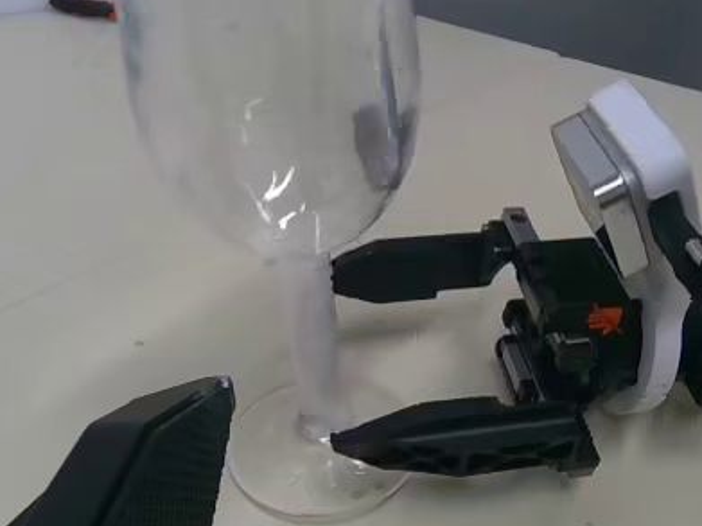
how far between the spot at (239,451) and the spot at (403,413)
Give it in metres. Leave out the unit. 0.07
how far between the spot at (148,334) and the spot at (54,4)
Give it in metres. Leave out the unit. 0.49
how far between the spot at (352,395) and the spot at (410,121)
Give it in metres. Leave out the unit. 0.12
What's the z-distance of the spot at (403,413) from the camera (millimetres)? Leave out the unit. 217
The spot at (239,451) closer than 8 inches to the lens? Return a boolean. False
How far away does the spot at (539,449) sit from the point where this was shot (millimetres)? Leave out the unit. 215
